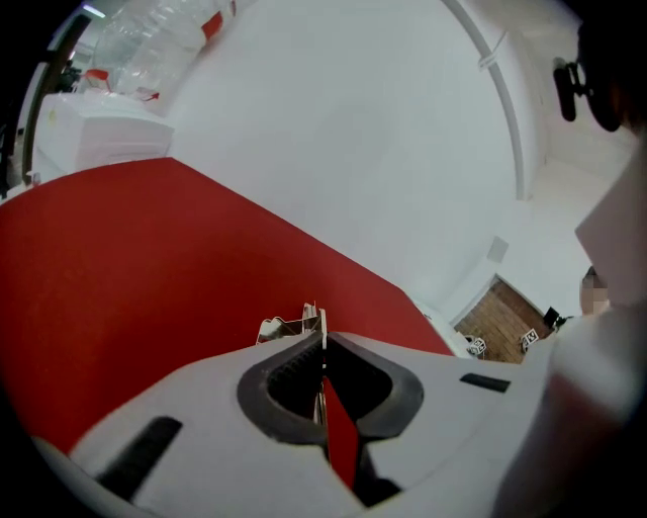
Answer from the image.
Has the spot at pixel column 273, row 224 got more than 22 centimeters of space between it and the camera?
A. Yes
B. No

A

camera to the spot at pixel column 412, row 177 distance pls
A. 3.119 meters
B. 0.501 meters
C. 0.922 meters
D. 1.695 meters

B

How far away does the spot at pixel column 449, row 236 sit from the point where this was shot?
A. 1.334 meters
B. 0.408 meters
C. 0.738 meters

C

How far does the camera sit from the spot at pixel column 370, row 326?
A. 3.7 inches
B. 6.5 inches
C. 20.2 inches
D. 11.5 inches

D

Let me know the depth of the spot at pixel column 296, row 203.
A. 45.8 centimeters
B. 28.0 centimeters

A

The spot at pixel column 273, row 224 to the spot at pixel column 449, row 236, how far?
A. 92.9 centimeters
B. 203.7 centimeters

A

